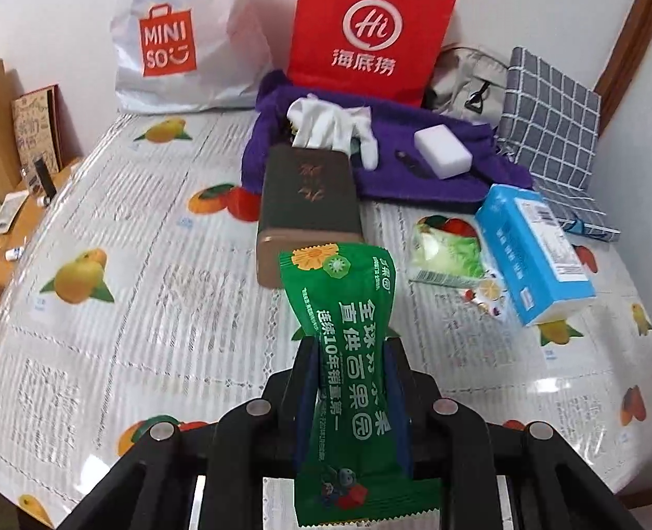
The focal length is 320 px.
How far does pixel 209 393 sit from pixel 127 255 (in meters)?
0.15

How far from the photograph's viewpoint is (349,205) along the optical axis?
0.822 feet

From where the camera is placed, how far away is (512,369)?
24.9 centimetres

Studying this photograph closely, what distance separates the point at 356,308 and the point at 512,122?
1.520ft

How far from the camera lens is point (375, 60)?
414mm

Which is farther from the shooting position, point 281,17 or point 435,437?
point 281,17

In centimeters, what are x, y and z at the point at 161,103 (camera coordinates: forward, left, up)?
(39.1, 25.2, 24.1)

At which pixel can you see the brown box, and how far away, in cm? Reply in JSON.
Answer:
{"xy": [309, 211], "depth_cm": 23.9}

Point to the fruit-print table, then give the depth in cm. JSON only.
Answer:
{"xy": [147, 279], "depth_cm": 24.9}

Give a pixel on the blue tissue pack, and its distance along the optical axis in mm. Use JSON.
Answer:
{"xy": [532, 253], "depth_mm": 269}

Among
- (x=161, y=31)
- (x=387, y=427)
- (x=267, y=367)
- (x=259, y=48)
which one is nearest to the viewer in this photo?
(x=387, y=427)

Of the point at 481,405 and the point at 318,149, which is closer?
the point at 481,405

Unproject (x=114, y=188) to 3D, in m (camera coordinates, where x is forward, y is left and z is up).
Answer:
(0.307, 0.249, 0.088)

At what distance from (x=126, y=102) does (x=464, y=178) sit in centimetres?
53.0

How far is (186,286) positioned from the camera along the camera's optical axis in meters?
0.25

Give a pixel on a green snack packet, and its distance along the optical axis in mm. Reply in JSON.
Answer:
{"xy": [350, 347], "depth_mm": 118}

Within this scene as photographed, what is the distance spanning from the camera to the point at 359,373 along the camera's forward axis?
113 mm

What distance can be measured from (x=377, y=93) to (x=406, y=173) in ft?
0.58

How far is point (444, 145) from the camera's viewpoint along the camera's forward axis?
0.39m

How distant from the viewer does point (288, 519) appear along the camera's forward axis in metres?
0.16

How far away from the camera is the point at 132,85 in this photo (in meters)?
0.36
